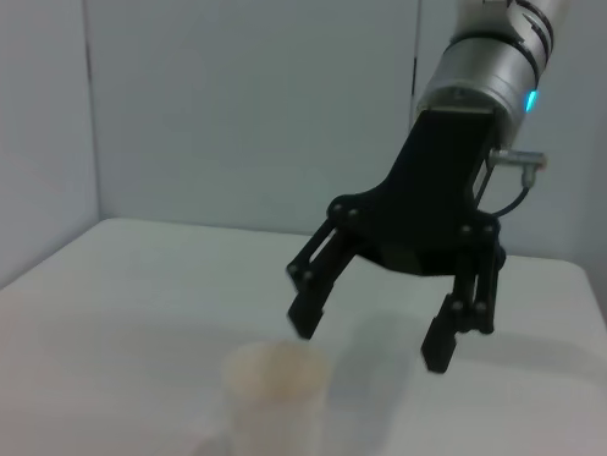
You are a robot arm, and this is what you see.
what's the real distance the spot at pixel (501, 121) to the spot at pixel (84, 309)
I need it in inches. Return JSON. -> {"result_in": 17.7}
Give the depth of the spot at pixel (1, 325) relative to the camera. I need it in inches. Return JSON. -> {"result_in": 26.8}
How far is the spot at pixel (1, 325) located from the translucent white paper cup near (274, 413), in inches? Return JSON. -> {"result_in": 13.7}
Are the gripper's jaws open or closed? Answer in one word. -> Open
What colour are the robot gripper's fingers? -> The gripper's fingers are black.
What's the camera depth reading for the translucent white paper cup near (274, 413), in inches? Return JSON. -> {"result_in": 17.7}
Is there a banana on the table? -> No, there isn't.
